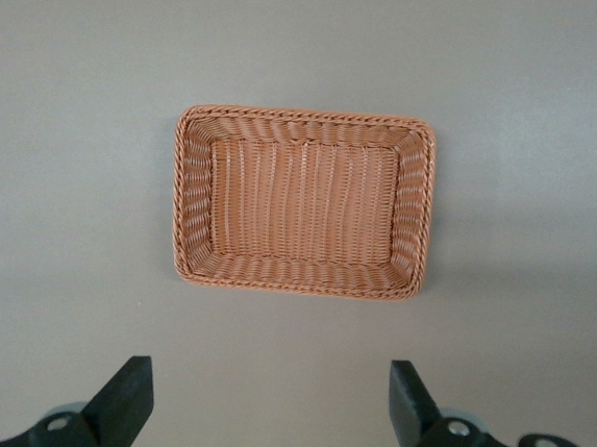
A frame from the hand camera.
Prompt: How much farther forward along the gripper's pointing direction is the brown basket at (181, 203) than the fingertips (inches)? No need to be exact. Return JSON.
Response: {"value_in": 16}

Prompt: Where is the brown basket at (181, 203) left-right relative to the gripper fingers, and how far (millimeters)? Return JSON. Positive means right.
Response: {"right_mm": -149}

